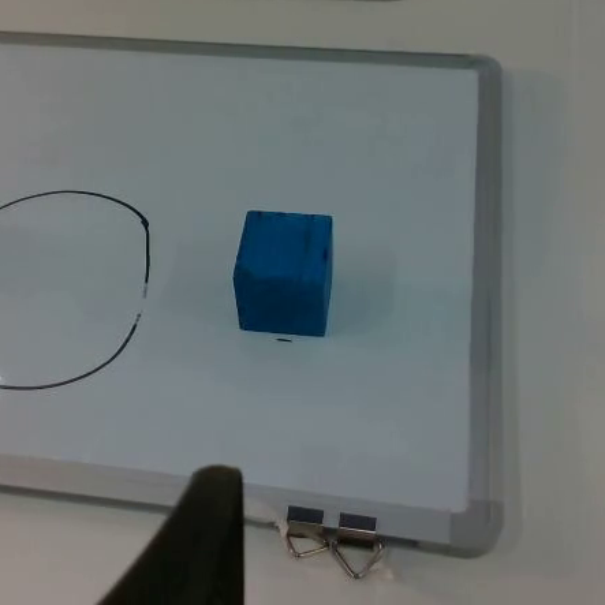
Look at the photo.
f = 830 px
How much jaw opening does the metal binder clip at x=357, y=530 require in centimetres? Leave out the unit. 2.3
